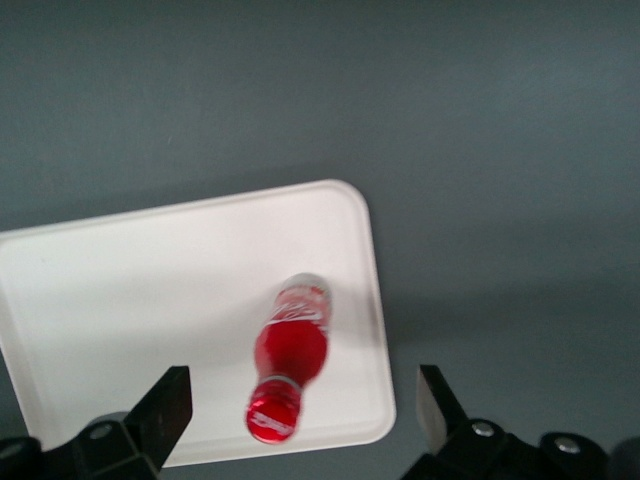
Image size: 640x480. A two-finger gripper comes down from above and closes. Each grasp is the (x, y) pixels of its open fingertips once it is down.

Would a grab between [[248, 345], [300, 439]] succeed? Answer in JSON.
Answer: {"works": true}

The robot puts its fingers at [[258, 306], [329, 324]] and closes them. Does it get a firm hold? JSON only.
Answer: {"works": false, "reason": "misses"}

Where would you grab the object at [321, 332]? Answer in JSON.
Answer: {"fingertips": [[247, 367], [317, 381]]}

